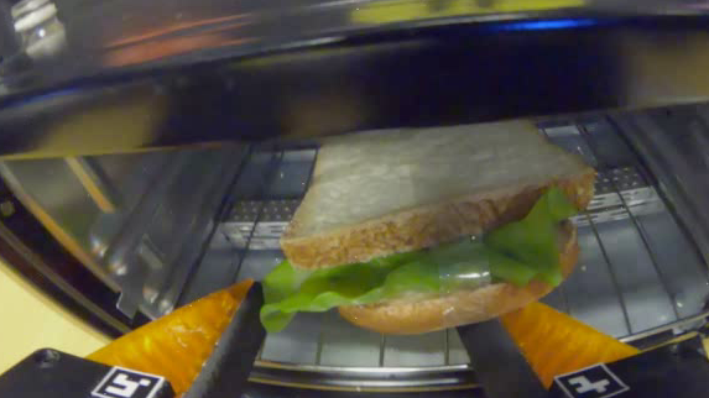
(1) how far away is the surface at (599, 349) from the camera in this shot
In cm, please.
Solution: roughly 9.2 cm
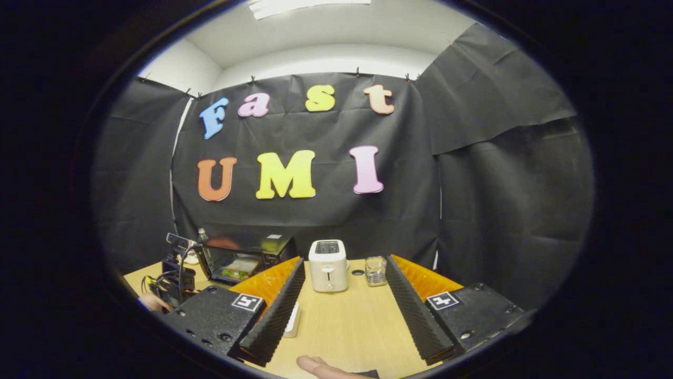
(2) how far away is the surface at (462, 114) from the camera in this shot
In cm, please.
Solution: roughly 61.5 cm
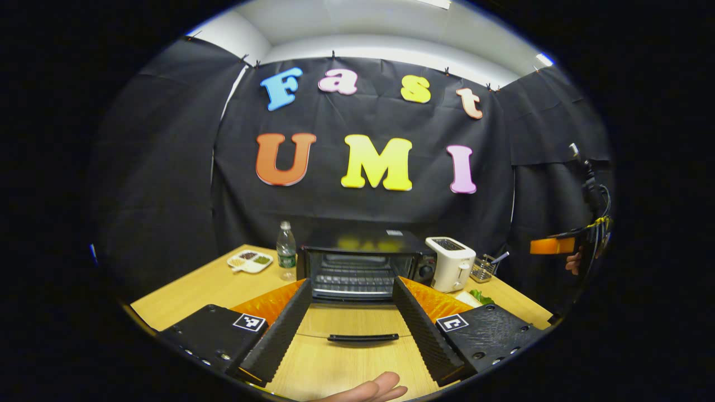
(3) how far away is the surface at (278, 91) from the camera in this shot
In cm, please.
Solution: roughly 74.8 cm
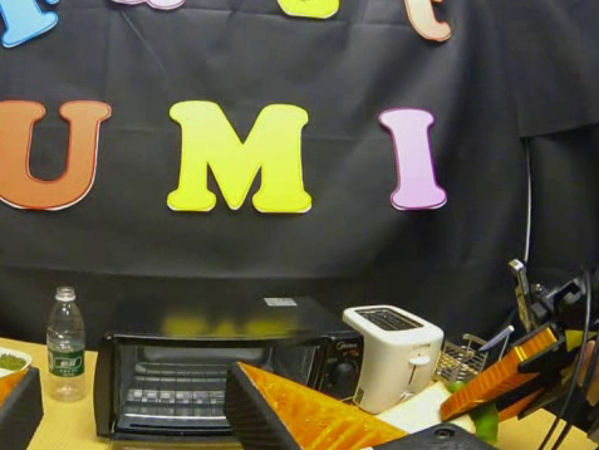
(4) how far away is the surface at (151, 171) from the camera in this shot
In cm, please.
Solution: roughly 83.6 cm
